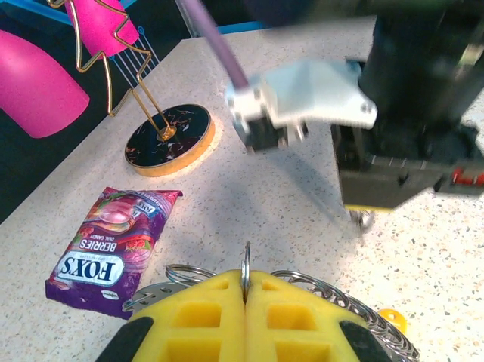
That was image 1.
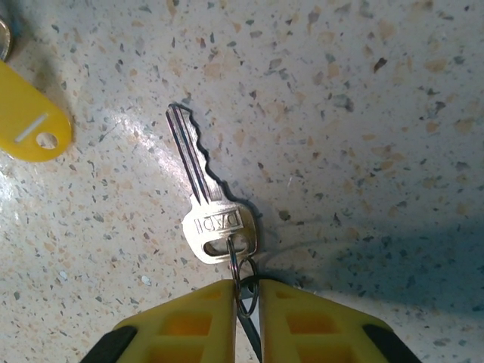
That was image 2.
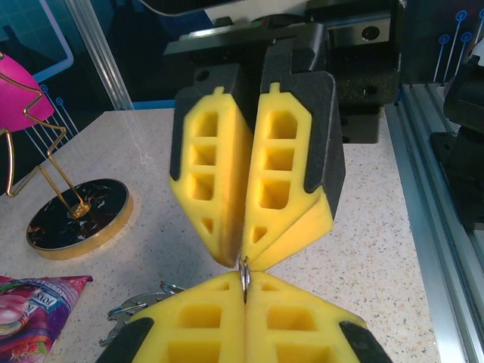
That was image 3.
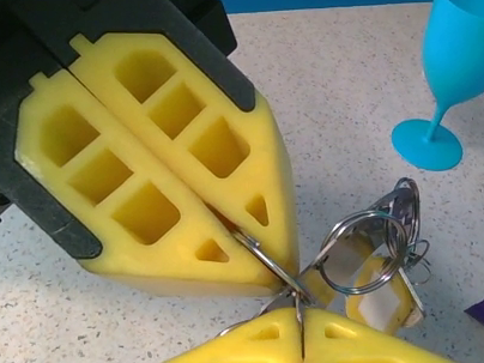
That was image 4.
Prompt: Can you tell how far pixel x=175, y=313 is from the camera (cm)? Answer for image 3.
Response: 6.8 cm.

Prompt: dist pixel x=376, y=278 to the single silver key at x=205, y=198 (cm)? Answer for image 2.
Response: 5.9 cm.

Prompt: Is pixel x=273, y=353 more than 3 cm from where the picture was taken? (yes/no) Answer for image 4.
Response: Yes.

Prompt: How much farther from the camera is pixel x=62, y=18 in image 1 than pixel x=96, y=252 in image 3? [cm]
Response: 13.9 cm.

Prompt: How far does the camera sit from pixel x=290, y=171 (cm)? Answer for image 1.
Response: 37.5 cm.

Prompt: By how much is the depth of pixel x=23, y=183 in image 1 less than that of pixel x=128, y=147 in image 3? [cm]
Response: 10.0 cm.

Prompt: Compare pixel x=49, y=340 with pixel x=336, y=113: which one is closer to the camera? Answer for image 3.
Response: Pixel x=336, y=113.

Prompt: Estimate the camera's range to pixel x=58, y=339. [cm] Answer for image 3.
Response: 31.4 cm.

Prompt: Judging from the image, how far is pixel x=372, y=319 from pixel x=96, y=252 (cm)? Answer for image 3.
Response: 35.1 cm.

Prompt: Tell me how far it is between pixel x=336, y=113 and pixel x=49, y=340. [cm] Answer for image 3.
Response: 35.7 cm.

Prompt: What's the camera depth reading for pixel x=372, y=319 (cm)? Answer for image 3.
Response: 27.6 cm.

